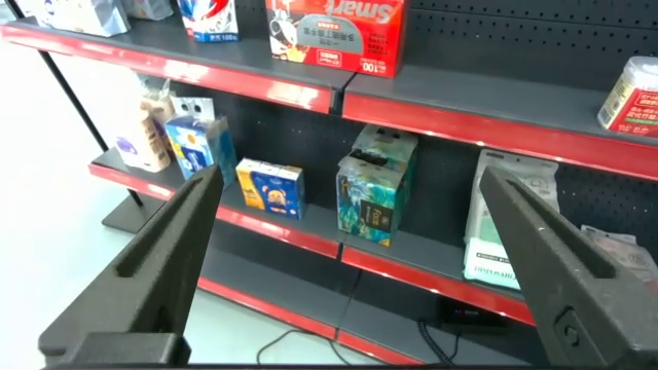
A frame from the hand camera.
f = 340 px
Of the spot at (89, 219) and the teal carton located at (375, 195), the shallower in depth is the teal carton located at (375, 195).
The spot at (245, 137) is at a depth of 106.9 cm.
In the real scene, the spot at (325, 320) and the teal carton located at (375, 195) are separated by 51.4 cm, point to point.
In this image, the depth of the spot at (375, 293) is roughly 108.7 cm.
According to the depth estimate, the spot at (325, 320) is 102.3 cm from the camera.
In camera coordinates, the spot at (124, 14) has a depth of 71.2 cm.
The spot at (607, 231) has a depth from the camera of 81.9 cm.
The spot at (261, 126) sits 101.7 cm from the camera.
